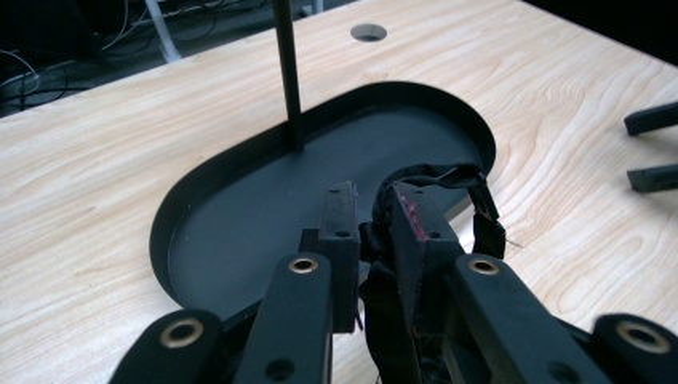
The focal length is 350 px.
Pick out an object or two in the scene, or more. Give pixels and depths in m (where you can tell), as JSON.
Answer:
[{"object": "tray", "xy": [240, 240], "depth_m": 0.271}, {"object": "strap", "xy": [482, 205]}]

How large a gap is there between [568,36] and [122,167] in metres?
0.561

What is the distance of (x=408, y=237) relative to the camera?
8.3 centimetres

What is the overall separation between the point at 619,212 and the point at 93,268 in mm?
423

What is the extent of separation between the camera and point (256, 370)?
0.157 ft

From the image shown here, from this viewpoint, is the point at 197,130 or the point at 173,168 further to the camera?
the point at 197,130

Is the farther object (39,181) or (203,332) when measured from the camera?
(39,181)

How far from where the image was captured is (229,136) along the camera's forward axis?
344mm

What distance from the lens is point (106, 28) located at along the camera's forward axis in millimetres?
1540

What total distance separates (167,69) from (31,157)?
167mm

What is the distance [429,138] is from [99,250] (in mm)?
300

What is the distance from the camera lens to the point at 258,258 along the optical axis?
26.2 centimetres

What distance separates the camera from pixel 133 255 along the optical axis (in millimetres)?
265

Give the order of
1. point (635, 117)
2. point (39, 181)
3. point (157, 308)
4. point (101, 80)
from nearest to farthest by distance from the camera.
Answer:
point (157, 308) < point (39, 181) < point (635, 117) < point (101, 80)

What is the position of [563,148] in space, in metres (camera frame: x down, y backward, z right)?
(-0.043, -0.335, 0.218)

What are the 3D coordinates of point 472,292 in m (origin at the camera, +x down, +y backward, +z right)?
(0.018, -0.062, 0.024)

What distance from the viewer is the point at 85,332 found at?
9.05 inches

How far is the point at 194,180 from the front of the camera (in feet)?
0.913
